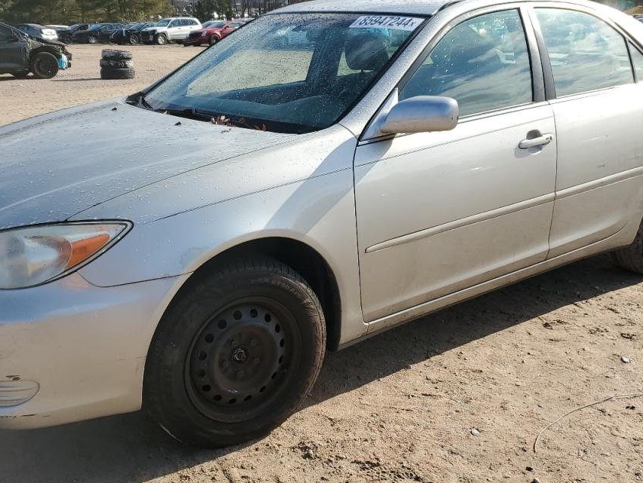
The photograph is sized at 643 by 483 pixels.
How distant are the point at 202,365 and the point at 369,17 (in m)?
1.91

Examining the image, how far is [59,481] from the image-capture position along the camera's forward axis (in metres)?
2.78

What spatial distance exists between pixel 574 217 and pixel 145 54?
114 feet

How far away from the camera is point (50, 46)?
65.2 ft

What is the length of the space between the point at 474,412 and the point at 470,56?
1598 mm

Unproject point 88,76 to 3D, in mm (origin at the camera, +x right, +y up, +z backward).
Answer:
(-6297, 4454, -20747)

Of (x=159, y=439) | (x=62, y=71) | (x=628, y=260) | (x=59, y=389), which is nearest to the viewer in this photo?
(x=59, y=389)

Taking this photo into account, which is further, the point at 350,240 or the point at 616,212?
the point at 616,212

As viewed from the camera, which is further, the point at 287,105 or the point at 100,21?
the point at 100,21

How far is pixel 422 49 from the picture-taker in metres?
3.41

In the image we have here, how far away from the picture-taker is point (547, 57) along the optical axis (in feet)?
12.7

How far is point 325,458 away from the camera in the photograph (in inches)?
115

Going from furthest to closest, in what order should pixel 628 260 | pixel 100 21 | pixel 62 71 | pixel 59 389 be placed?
pixel 100 21 → pixel 62 71 → pixel 628 260 → pixel 59 389

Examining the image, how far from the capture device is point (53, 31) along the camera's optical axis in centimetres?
4950

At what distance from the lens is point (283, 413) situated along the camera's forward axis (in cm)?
307

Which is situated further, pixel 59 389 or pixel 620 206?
pixel 620 206

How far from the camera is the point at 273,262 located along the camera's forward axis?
2.88 m

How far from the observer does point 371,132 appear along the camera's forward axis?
3.14m

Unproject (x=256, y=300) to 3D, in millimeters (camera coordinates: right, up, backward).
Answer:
(-236, -215, -2848)

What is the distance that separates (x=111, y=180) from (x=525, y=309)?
2551 mm

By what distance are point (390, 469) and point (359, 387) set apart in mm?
668

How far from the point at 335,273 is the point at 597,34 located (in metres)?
2.23

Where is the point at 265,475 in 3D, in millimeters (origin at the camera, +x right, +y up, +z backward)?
(-201, -833, -2811)
